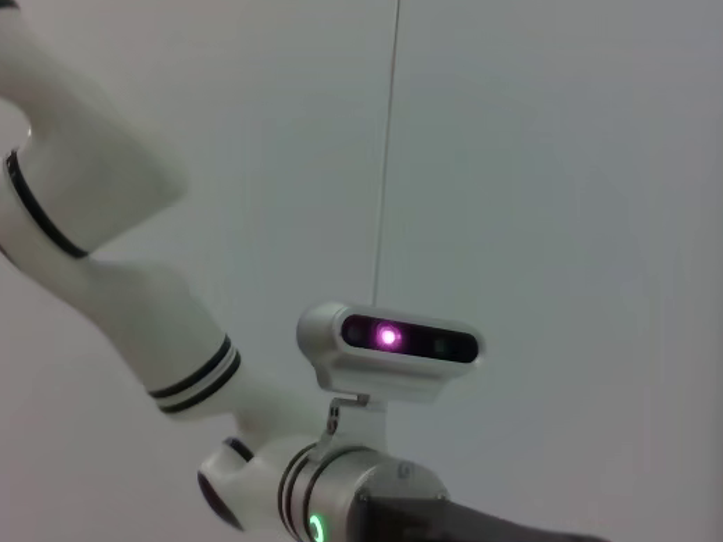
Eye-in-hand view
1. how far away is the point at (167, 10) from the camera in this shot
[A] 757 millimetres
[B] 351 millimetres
A
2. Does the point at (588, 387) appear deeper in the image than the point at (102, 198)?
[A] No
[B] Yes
B
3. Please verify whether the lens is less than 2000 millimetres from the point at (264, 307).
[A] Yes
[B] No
A
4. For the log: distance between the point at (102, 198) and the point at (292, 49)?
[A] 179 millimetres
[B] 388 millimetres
B
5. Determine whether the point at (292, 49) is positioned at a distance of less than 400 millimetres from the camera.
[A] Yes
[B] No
B
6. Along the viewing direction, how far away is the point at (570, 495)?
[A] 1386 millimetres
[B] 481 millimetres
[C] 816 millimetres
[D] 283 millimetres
C
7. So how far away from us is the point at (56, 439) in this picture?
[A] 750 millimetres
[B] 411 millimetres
A
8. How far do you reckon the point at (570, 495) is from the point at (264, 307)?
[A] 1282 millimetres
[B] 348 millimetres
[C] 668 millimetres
B
